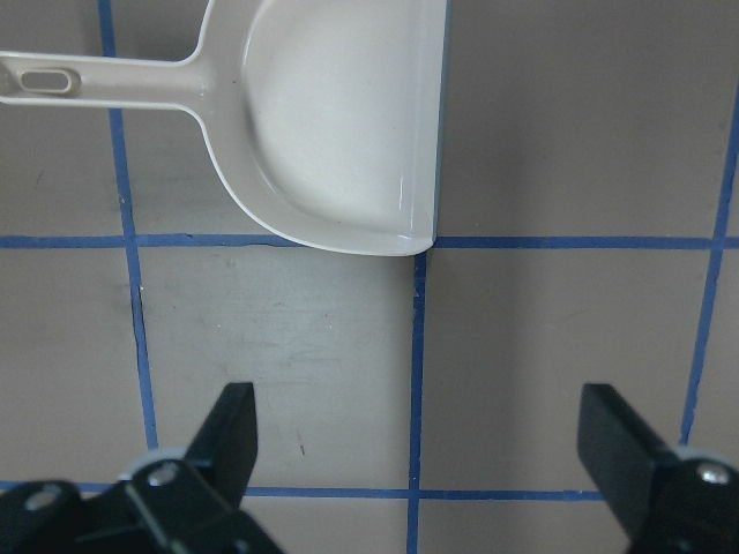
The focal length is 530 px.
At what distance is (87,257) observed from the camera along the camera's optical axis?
0.436m

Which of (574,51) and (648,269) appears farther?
(648,269)

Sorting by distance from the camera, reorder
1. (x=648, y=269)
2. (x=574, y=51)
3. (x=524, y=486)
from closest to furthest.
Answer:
1. (x=574, y=51)
2. (x=648, y=269)
3. (x=524, y=486)

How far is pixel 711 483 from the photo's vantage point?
0.319 ft

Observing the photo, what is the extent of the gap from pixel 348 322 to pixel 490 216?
0.146m

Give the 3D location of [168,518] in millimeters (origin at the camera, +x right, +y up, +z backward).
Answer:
(-33, -39, -86)

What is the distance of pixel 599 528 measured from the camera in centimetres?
47.9

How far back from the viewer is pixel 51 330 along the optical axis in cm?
44.6

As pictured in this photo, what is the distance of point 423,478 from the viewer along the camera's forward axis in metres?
0.471

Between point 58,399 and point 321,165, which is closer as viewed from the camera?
point 321,165

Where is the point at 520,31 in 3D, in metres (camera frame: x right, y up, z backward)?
(0.111, 0.186, -0.406)

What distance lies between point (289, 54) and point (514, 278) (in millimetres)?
253

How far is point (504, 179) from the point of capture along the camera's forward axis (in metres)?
0.426

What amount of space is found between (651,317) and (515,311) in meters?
0.115

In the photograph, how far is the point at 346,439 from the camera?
464 millimetres

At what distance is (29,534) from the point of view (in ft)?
0.280

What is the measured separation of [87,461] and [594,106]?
517 mm

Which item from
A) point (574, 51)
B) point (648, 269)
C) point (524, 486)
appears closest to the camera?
point (574, 51)

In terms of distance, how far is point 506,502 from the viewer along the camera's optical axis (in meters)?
0.474

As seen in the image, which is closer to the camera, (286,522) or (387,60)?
(387,60)

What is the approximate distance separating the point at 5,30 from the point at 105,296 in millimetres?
218

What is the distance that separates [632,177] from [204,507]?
0.428 metres

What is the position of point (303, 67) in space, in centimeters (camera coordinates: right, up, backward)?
(-5.6, 16.2, -41.4)
